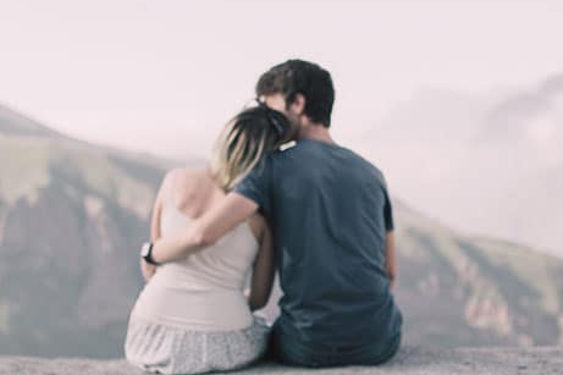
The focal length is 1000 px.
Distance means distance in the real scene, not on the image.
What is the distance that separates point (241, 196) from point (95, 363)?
5.87ft

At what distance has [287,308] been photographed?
521 cm

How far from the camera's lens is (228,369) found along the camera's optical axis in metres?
5.18

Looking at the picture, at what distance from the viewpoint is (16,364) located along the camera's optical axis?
19.8 feet

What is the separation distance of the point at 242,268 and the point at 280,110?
85 centimetres

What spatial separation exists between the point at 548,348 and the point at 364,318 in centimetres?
191

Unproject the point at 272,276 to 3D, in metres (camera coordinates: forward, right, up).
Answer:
(5.46, -0.05, -0.49)

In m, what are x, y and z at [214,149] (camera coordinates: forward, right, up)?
(5.08, -0.34, 0.19)

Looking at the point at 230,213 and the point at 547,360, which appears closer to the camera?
the point at 230,213

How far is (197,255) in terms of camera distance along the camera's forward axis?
513 centimetres

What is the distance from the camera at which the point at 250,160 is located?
502 cm

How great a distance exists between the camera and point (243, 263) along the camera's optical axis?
5225 mm

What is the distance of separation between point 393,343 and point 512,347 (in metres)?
1.52

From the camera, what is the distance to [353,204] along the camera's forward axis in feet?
16.9

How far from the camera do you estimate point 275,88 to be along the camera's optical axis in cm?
514

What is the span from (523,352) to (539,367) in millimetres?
755

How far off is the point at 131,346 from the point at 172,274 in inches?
22.4

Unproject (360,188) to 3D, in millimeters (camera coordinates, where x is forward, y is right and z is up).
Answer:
(5174, 412, -6)

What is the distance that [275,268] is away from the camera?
17.7 feet
